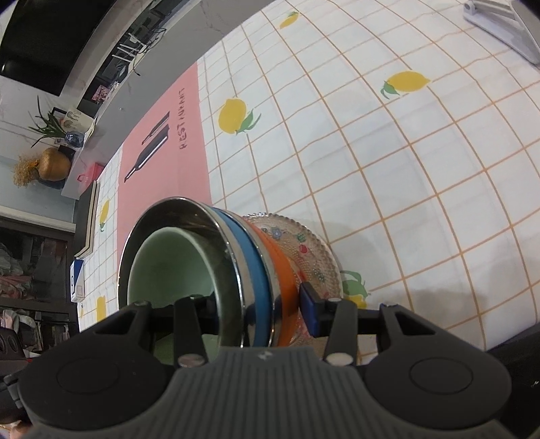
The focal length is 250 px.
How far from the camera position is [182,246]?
140mm

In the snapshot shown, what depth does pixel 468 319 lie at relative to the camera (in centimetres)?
12.8

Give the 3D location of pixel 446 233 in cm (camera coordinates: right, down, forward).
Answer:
(13.3, 0.4, 15.2)

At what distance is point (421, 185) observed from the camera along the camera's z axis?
169 mm

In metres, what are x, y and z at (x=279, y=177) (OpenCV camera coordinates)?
(0.013, -0.050, 0.249)

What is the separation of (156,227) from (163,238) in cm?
1.6

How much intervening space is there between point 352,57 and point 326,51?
40 mm

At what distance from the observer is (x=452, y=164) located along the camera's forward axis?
6.08 inches

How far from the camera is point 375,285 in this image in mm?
178

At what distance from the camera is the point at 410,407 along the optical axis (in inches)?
1.41

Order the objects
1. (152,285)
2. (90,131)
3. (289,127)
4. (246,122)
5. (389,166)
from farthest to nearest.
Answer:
(90,131) > (246,122) > (289,127) > (389,166) > (152,285)

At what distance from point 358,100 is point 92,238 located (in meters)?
0.682

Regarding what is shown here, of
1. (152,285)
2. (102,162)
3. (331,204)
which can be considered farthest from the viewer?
(102,162)

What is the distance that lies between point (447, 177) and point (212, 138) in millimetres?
287

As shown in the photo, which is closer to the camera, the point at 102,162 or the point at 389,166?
the point at 389,166

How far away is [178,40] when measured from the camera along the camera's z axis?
3.555ft

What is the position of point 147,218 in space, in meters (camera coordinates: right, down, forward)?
(-0.072, -0.006, 0.142)

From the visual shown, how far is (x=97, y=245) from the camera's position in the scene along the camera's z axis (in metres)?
0.545

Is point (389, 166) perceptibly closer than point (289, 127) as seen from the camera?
Yes

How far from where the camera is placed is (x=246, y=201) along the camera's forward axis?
0.269 m

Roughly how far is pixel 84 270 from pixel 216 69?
640 millimetres

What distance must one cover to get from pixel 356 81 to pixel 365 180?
0.112 metres

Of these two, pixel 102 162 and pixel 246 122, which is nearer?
pixel 246 122
